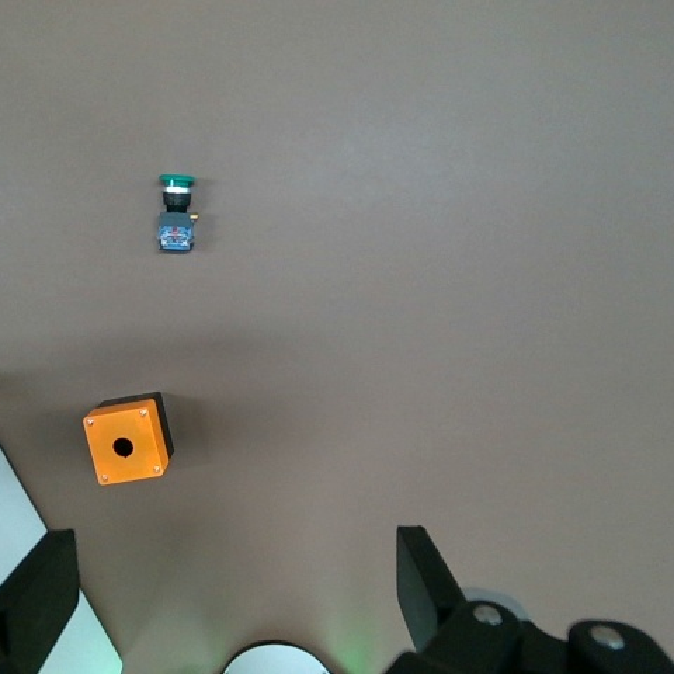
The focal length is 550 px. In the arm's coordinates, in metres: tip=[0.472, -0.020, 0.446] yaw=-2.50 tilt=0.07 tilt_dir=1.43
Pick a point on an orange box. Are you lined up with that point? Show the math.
Orange box: at (127, 431)
Going straight down, the gripper lands at: (280, 324)
Gap right in the picture ≈ -0.162 m
Gap up in the picture ≈ -0.105 m
Picture right, in the arm's axes = (cos(yaw), sin(yaw)) = (cos(-2.50), sin(-2.50)) = (-0.801, -0.598)
Picture up, in the arm's axes = (-sin(yaw), cos(yaw)) = (0.598, -0.801)
Move = gap right × picture right + gap up × picture up = -0.162 × (-0.801, -0.598) + (-0.105) × (0.598, -0.801) = (0.067, 0.181) m
New position = tip + move = (0.472, -0.020) + (0.067, 0.181) = (0.539, 0.161) m
Length of the move = √(0.067² + 0.181²) = 0.193 m
Lined up (within 0.02 m)? 0.193 ≥ 0.02, so no
